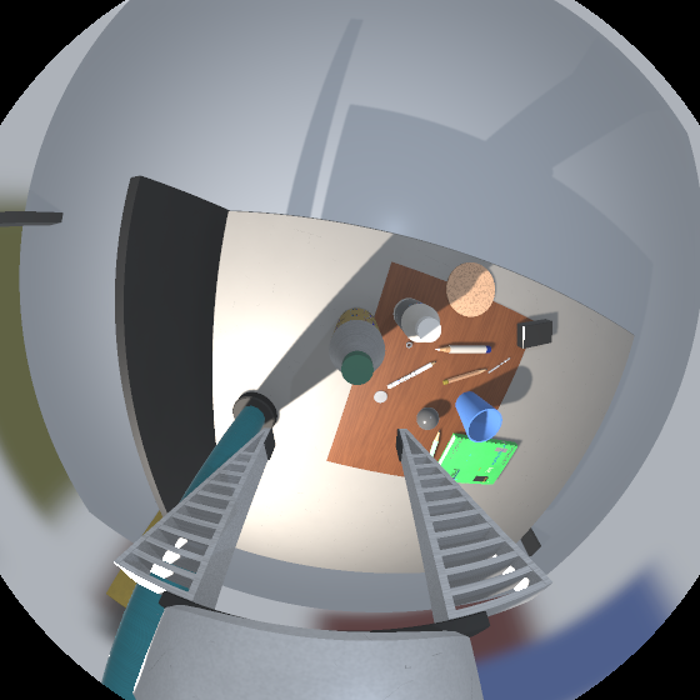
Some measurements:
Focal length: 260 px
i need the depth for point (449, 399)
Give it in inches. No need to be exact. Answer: 18 inches
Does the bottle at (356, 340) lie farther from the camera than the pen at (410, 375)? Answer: No
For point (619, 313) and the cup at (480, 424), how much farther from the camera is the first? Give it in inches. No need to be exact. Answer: 31 inches
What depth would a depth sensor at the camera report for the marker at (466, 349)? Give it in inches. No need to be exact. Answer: 17 inches
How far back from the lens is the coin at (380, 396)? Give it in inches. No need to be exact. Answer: 18 inches
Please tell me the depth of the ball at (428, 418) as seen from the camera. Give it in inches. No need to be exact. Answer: 17 inches
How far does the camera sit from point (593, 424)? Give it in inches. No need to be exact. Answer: 19 inches
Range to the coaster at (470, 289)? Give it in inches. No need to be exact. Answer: 16 inches
